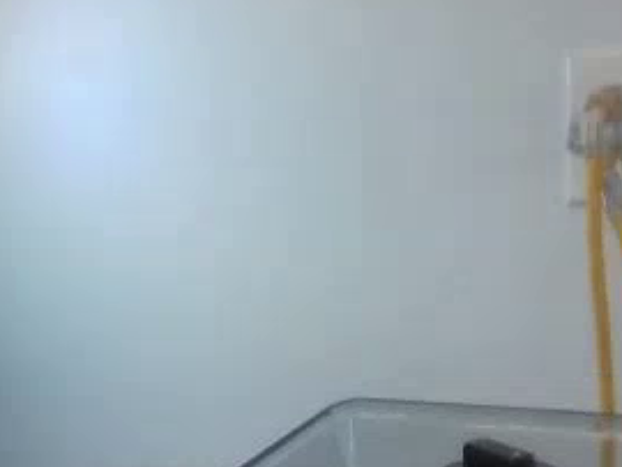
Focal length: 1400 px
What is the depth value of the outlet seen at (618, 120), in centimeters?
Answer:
112.8 centimeters.
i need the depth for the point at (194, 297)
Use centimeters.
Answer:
128.6 centimeters.
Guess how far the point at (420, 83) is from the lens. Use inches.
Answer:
46.7 inches.
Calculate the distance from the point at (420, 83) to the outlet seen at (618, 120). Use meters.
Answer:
0.161 meters.
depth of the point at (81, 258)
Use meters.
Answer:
1.331 meters.
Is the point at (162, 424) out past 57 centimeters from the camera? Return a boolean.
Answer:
True
